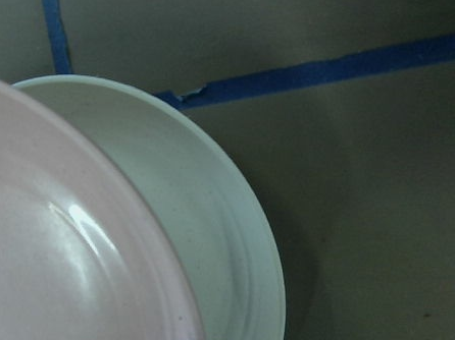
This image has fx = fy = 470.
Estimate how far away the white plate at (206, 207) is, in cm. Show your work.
True size ≈ 13.7 cm
Edge pixels: (89, 78), (283, 333)
Size in the image = √((283 - 89)² + (333 - 78)²) = 320 px
Depth = focal length · true size / size in the image = 470 · 13.7 / 320 = 20.1 cm
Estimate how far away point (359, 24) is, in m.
0.188
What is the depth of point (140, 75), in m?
0.224
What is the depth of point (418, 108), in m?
0.187
